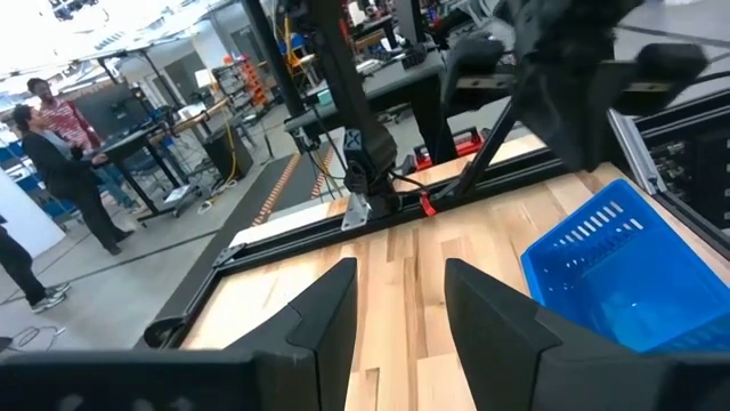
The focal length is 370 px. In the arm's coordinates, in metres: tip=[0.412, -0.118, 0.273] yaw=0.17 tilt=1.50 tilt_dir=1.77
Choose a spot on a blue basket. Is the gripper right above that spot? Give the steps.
Blue basket: at (617, 274)
Spot straight below the gripper: below the image
Gap right in the image ≈ 0.174 m
Gap up in the image ≈ 0.212 m
Image right, in the arm's axes = (cos(yaw), sin(yaw)) = (cos(0.17), sin(0.17)) = (0.986, 0.169)
Image up, in the arm's axes = (-sin(yaw), cos(yaw)) = (-0.169, 0.986)
Move = gap right · image right + gap up · image up = 0.174 · (0.986, 0.169) + 0.212 · (-0.169, 0.986) = (0.136, 0.238) m
Target = tip + move = (0.412, -0.118) + (0.136, 0.238) = (0.548, 0.120) m
Distance to move = √(0.136² + 0.238²) = 0.274 m
Lined up (within 0.02 m)? 0.274 ≥ 0.02, so no
